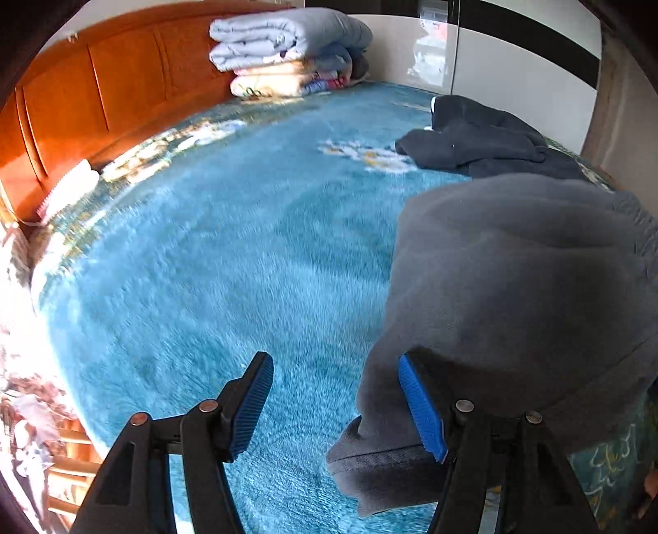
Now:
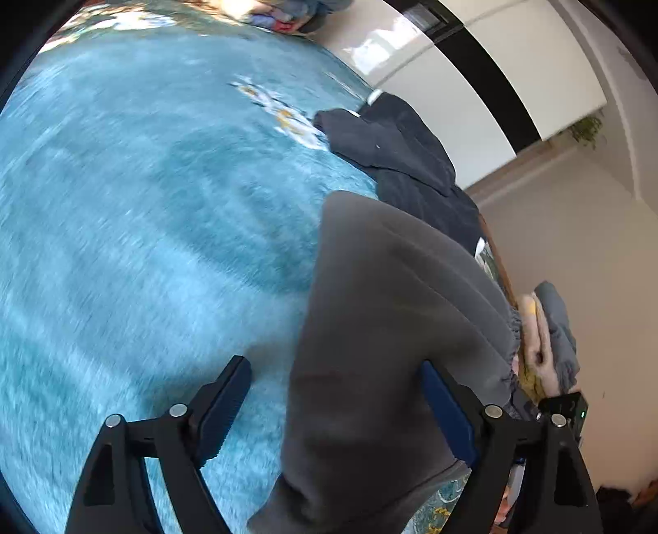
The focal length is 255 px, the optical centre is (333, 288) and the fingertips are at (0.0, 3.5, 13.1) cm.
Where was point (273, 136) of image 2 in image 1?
[364, 176]
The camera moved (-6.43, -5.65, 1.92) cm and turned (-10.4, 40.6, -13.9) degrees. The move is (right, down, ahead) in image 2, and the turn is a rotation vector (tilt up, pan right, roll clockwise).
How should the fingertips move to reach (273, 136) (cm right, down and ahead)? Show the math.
Same point in image 1: (364, 176)
Lens distortion: too large to triangulate
Estimated depth: about 26.3 cm
Right of the camera: about -7.3 cm
Down from the camera: about -18.5 cm
Offset = (right, down, depth) - fingertips = (-7.3, -18.5, 26.3) - (0.0, 3.5, 13.1) = (-7.3, -22.0, 13.2) cm
Would the fingertips close on that exact spot? no
